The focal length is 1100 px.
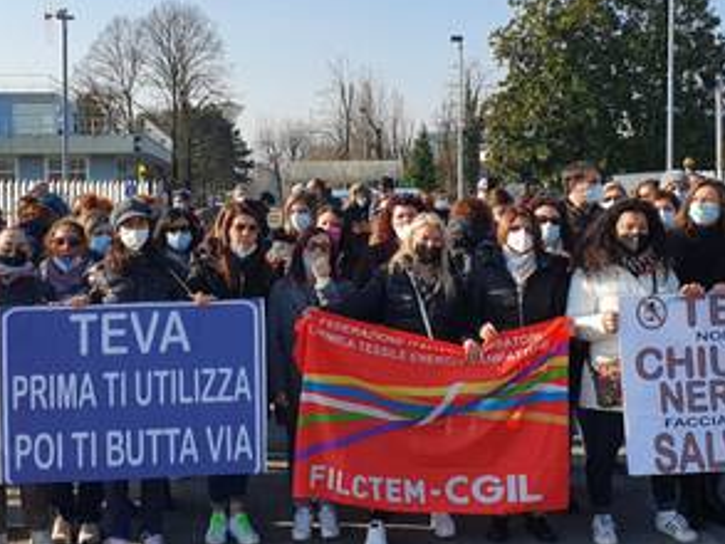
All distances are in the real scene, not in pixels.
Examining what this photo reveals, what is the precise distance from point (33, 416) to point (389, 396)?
1.96 metres

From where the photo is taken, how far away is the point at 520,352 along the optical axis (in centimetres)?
620

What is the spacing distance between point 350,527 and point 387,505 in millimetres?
539

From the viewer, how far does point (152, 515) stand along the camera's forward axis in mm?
5938

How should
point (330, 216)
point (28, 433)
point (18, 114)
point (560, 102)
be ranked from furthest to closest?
point (18, 114)
point (560, 102)
point (330, 216)
point (28, 433)

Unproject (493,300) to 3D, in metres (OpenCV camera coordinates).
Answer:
(0.76, 0.16, 6.44)

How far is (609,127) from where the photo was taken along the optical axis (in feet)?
114

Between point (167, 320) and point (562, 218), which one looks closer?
point (167, 320)

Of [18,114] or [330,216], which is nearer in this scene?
[330,216]

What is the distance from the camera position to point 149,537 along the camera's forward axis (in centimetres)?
585

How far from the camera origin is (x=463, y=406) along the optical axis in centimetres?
616

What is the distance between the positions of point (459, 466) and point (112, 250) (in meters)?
2.29

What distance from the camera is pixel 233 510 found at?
629cm

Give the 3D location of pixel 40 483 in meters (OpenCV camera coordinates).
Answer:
(-1.76, 1.16, 6.00)

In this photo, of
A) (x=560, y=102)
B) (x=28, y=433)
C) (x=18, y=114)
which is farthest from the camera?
(x=18, y=114)

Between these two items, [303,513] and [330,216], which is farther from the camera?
[330,216]

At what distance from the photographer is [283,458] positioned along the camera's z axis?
8242 mm

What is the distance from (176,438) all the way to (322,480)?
837 millimetres

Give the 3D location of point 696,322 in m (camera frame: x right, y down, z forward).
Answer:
(1.90, 0.28, 6.38)

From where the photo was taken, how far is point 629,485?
7.42m

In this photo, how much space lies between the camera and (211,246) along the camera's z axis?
22.0ft

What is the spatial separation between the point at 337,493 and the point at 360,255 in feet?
7.76

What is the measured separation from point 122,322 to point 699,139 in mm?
32328
